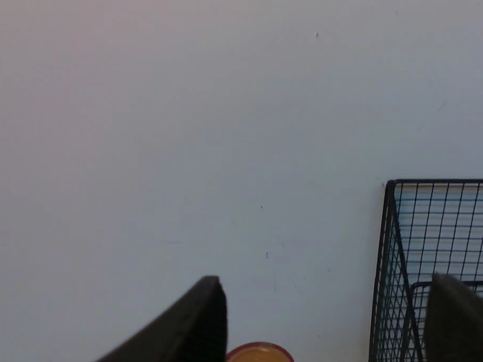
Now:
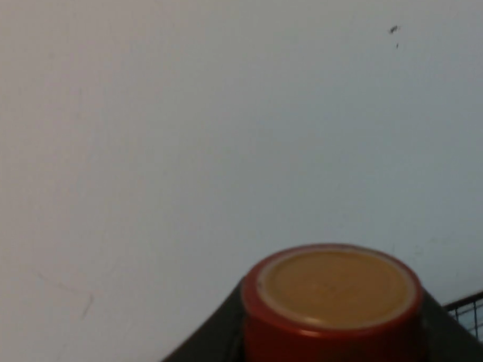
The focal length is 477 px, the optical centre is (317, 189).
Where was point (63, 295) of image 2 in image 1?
[432, 97]
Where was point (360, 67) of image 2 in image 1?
out of view
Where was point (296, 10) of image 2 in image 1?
out of view
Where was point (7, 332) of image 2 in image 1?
[401, 107]
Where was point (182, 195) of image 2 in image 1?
out of view
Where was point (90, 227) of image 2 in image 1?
[458, 64]
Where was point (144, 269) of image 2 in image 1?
[472, 96]
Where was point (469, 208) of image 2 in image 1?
out of view
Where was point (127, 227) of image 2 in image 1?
[474, 69]
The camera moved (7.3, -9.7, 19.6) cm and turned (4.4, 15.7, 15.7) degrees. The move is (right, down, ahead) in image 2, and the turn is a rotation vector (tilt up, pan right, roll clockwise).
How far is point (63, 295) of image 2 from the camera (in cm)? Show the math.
Same point in image 1: (432, 97)
Lens distortion: small
Without the rotation = (432, 97) rotated by (-4.4, -15.7, -15.7) degrees = (277, 127)
Shift in x = 277 - 63 = 214 px
Pixels from centre = 277 - 317 = -40 px
Depth = (focal length · move right - pixels from centre · move ahead) / shift = (477 · 7.3 - (-40) · 19.6) / 214 = (3482.1 - (-784)) / 214 = 4266.1 / 214 = 19.9 cm
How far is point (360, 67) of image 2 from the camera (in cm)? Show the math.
Same point in image 1: out of view, so can't triangulate
Estimated depth ≈ 23.5 cm
